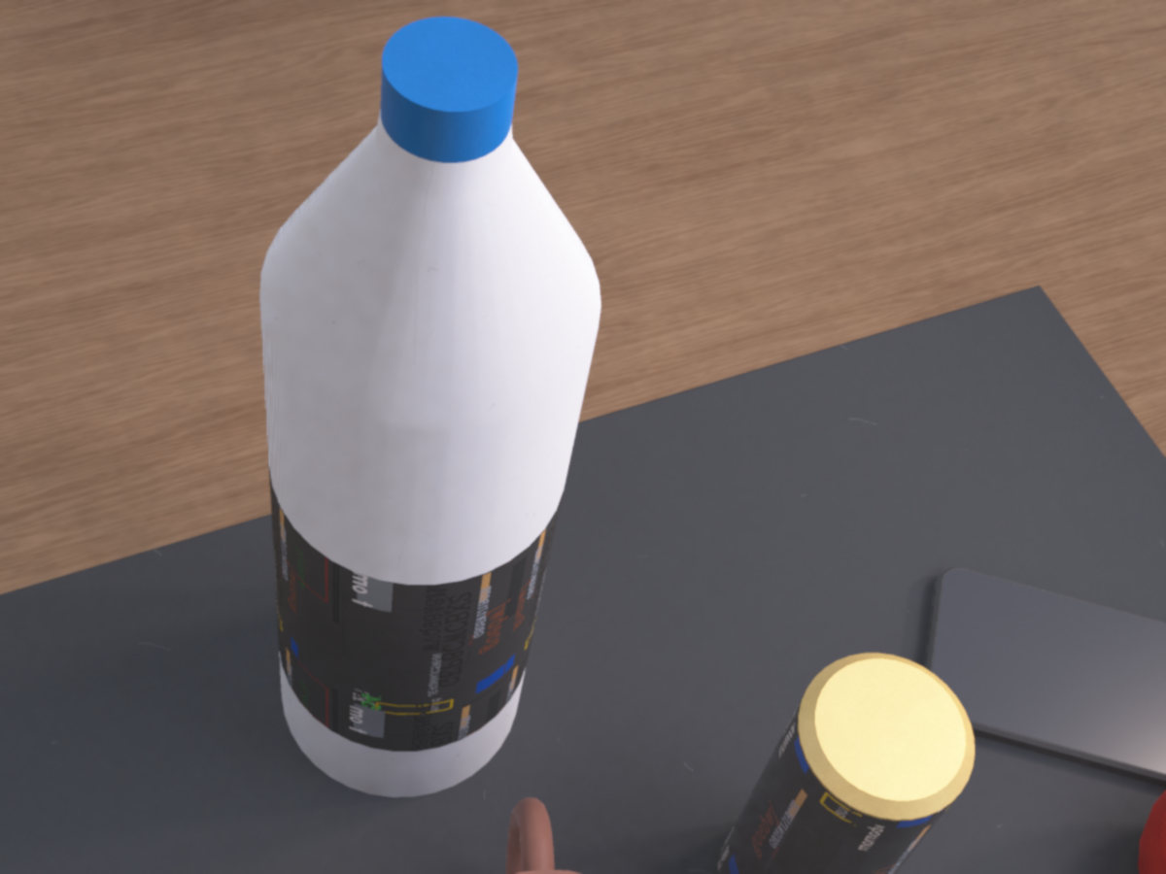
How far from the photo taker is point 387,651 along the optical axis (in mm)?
503

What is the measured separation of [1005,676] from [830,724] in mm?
186

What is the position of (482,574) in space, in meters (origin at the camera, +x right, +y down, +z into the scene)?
(-0.029, 0.039, 0.474)

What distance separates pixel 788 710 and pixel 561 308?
0.900ft

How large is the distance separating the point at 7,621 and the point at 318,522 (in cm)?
21.5

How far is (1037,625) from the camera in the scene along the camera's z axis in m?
0.660

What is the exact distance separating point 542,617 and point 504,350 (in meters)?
0.259

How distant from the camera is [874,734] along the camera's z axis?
0.484m

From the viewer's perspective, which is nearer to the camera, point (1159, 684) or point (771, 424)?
point (1159, 684)

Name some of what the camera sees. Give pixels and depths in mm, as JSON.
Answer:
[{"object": "bottle", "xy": [420, 420], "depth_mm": 405}]

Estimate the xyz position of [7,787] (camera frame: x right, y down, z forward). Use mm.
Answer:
(-201, 122, 580)

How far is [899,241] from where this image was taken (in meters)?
2.025

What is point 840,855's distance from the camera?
0.500m

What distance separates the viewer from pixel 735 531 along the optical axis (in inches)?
26.68

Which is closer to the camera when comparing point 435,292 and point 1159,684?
point 435,292

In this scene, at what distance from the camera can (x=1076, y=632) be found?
0.661 metres

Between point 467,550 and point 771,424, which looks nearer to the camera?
point 467,550

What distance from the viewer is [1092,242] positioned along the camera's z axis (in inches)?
81.29
